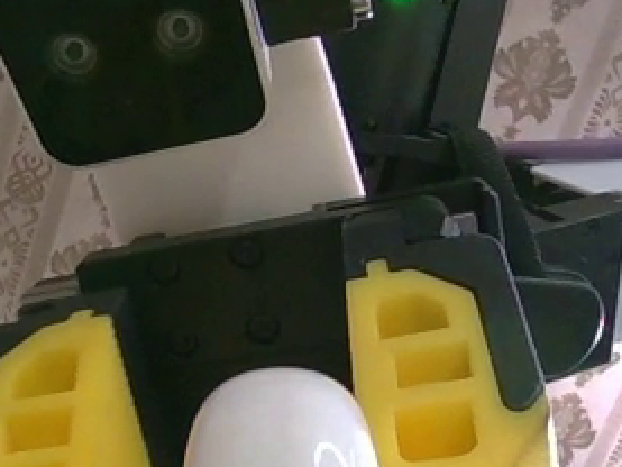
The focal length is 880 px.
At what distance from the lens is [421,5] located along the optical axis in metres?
0.23

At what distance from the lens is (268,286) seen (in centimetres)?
16.4

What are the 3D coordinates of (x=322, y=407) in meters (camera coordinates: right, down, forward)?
(0.001, 0.017, 0.086)

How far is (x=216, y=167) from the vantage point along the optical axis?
0.17m

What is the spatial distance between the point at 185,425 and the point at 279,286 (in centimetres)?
3.5

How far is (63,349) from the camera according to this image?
0.14 metres

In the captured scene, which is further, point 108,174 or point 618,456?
point 618,456

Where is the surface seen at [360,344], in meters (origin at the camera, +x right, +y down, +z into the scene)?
(0.007, 0.017, 0.131)

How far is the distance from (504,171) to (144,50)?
0.451 feet

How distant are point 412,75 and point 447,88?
0.063 feet

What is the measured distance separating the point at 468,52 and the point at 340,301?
0.373 feet

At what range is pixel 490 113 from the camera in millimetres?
709

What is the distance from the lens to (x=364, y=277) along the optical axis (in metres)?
0.14

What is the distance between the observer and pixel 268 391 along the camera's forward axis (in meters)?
0.09

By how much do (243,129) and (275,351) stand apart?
0.140ft

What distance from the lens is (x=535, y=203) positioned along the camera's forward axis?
0.30 metres

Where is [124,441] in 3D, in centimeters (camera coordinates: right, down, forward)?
(-3.0, 3.3, 13.8)

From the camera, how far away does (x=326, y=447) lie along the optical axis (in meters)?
0.08

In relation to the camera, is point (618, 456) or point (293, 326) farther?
point (618, 456)
